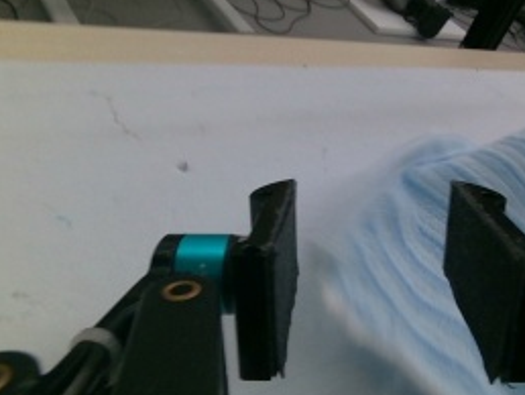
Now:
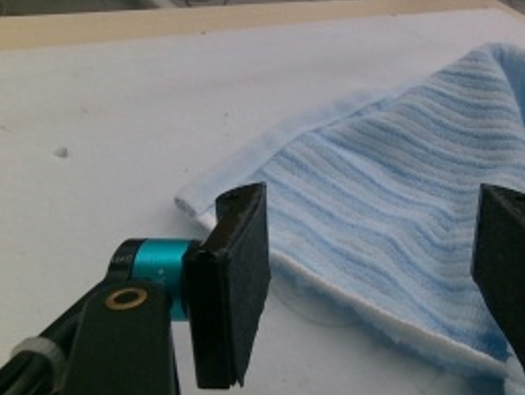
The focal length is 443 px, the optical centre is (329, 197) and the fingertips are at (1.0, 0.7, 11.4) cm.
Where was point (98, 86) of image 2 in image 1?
[213, 106]
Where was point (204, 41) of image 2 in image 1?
[304, 75]
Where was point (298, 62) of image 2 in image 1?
[388, 105]
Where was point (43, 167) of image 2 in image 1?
[168, 179]
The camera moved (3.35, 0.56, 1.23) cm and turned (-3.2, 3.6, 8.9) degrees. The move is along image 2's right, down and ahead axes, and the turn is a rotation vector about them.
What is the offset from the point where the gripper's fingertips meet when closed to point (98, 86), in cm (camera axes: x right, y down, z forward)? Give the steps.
Match in image 1: (213, 106)
Lens distortion: small
Without the rotation = (213, 106) rotated by (3.2, -3.6, -8.9) degrees = (166, 100)
Parallax in x = 166 − 98 = 68 px
Pixels from centre = 166 − 329 = -163 px
Depth = (focal length × move right − pixels from centre × move ahead) ÷ parallax = (443 × 3.35 − (-163) × 1.23) ÷ 68 = (1484.05 − (-200.49)) ÷ 68 = 1684.54 ÷ 68 = 24.8 cm
Right of the camera = (x − centre x) × depth ÷ focal length = (98 − 329) × 24.8 ÷ 443 = -12.9 cm
Down from the camera = (y − centre y) × depth ÷ focal length = (86 − 197) × 24.8 ÷ 443 = -6.2 cm
From the fingertips = (right, down, depth) − fingertips = (-12.9, -6.2, 24.8) − (1.0, 0.7, 11.4) = (-13.9, -6.9, 13.4) cm
Between the fingers? no
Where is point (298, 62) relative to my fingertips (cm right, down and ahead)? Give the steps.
Match in image 1: (388, 105)
Lens distortion: small
Without the rotation = (388, 105) rotated by (3.2, -3.6, -8.9) degrees = (344, 74)
Parallax in x = 344 − 298 = 46 px
Pixels from centre = 344 − 329 = 15 px
Depth = (focal length × move right − pixels from centre × move ahead) ÷ parallax = (443 × 3.35 − 15 × 1.23) ÷ 46 = (1484.05 − 18.45) ÷ 46 = 1465.6 ÷ 46 = 31.9 cm
Right of the camera = (x − centre x) × depth ÷ focal length = (298 − 329) × 31.9 ÷ 443 = -2.2 cm
Down from the camera = (y − centre y) × depth ÷ focal length = (62 − 197) × 31.9 ÷ 443 = -9.7 cm
From the fingertips = (right, down, depth) − fingertips = (-2.2, -9.7, 31.9) − (1.0, 0.7, 11.4) = (-3.2, -10.4, 20.5) cm
Between the fingers? no
